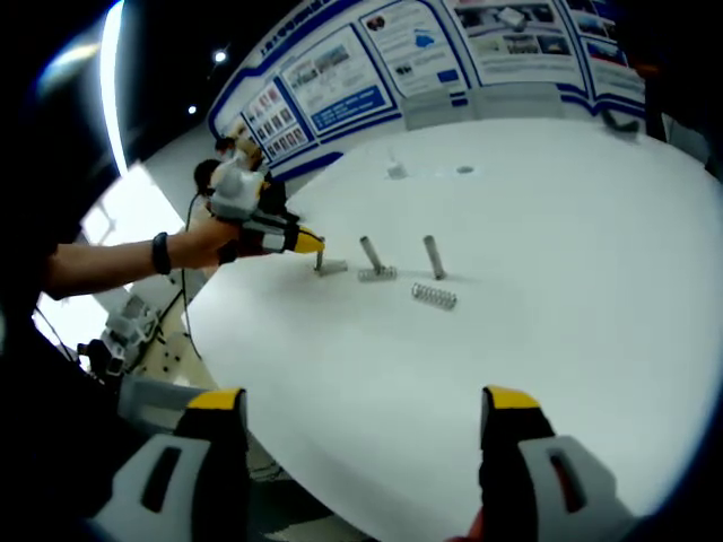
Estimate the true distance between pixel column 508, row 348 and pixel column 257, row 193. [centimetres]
35.1

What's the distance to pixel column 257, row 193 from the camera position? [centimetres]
28.9

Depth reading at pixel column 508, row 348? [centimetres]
17.7

